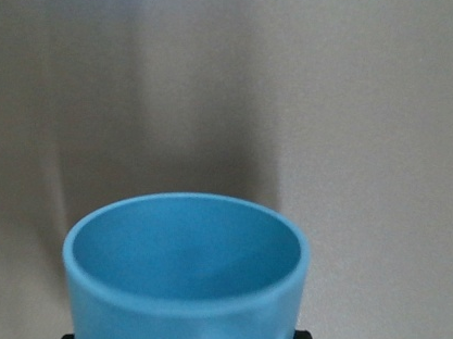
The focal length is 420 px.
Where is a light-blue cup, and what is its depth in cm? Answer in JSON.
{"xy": [186, 279], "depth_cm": 18.2}
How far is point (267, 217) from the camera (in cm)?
16.4
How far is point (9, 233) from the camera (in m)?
0.17
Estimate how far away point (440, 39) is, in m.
0.18
